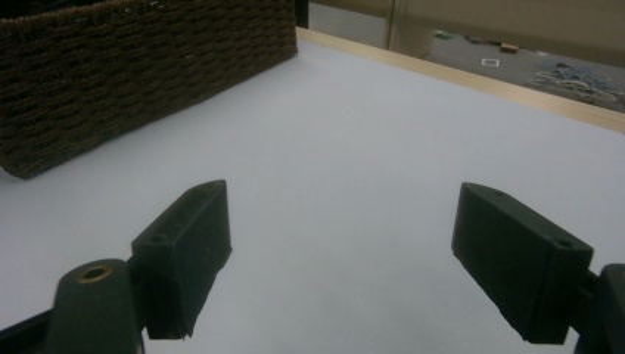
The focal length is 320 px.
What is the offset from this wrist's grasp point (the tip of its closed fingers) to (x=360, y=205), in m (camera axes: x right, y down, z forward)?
(0.030, 0.014, 0.144)

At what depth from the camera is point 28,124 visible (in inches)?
10.85

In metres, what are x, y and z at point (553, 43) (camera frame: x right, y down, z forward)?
(1.021, -0.567, 1.336)

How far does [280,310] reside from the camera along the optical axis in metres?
0.195

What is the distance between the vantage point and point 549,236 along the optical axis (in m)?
0.068

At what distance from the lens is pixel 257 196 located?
267 millimetres

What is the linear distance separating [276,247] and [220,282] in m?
0.044

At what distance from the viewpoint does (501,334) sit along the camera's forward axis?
180 mm

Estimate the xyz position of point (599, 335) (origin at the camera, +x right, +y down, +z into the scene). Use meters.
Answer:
(0.055, 0.030, 0.061)

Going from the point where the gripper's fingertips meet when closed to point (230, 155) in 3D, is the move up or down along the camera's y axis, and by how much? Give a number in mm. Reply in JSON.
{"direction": "up", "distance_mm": 30}

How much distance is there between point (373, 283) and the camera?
20.6cm

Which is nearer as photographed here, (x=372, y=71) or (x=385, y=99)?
(x=385, y=99)

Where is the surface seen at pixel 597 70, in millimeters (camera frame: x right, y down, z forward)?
(1662, -627, 1844)

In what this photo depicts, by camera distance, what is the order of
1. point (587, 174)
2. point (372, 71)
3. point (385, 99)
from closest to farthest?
1. point (587, 174)
2. point (385, 99)
3. point (372, 71)

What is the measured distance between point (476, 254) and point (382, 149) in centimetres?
22.6

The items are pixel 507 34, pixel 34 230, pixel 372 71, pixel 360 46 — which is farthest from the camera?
pixel 507 34

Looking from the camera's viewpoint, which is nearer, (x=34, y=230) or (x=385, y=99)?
(x=34, y=230)

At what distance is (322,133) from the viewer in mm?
332

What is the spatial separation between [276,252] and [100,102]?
23.5 cm

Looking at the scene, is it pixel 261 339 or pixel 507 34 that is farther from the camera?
pixel 507 34

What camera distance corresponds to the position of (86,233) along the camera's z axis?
24.3 cm

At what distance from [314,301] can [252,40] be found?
341 mm

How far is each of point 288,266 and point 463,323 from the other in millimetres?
112

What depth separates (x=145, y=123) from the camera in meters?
0.349

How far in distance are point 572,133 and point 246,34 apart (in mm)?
380

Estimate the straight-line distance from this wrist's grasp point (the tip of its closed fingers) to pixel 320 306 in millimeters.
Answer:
110

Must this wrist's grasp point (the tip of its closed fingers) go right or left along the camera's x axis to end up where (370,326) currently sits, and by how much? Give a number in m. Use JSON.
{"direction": "right", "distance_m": 0.026}
